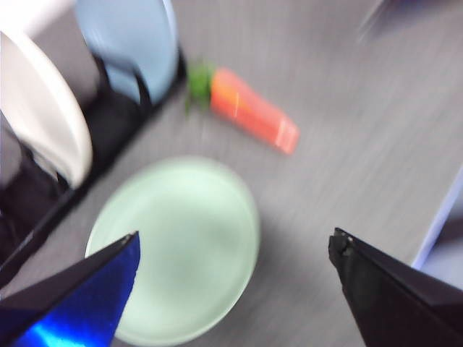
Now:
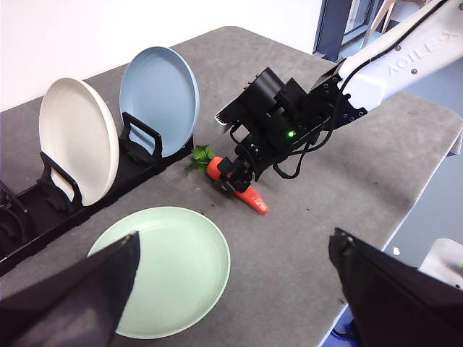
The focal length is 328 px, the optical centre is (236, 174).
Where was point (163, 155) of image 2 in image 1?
[153, 100]
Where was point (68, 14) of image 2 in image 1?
out of view
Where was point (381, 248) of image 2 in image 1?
out of view
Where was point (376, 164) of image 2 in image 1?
[443, 45]
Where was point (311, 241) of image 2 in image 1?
[362, 176]
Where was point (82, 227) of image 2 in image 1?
[81, 209]
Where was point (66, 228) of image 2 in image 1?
[64, 213]
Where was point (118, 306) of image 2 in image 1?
on the gripper
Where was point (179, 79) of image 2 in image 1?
out of view
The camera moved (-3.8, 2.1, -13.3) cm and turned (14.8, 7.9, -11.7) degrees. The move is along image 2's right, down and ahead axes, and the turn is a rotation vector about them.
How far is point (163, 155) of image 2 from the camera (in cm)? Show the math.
Match in image 1: (153, 100)
Lens distortion: small
With the camera's turn undone = (153, 100) rotated by (-14.8, -7.9, 11.7) degrees = (115, 164)
Shift in x = 115 - 163 = -48 px
Pixels from centre = 115 - 236 = -121 px
Depth = (focal length × move right - pixels from centre × move ahead) / shift = (328 × (-3.8) - (-121) × (-13.3)) / (-48) = (-1246.4 - 1609.3) / (-48) = -2855.7 / (-48) = 59.5 cm
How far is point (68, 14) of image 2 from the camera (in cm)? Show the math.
Match in image 1: out of view, so can't triangulate
Depth by eye ≈ 72.8 cm
